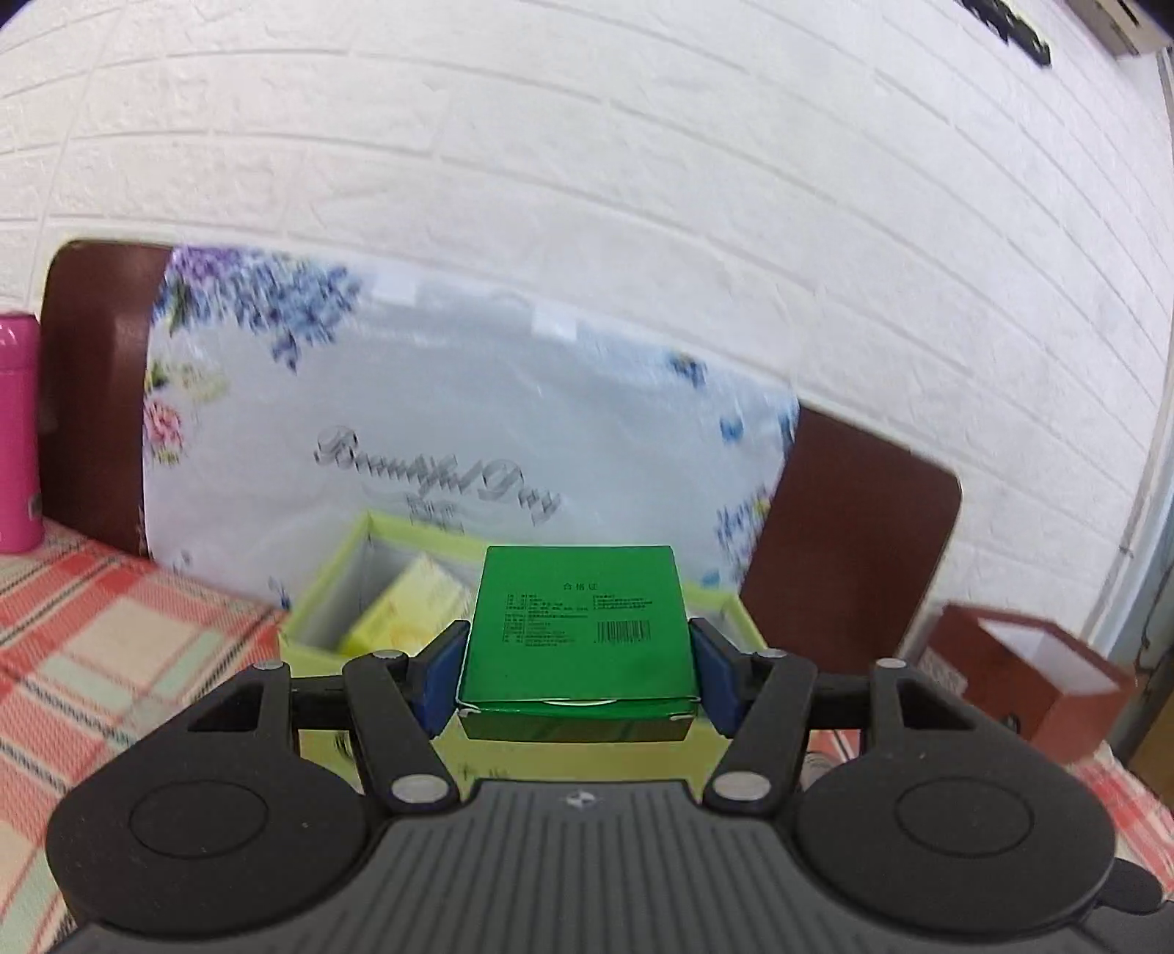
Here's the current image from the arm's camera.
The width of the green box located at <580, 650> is 5.6 cm.
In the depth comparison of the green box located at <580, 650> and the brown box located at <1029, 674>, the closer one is the green box.
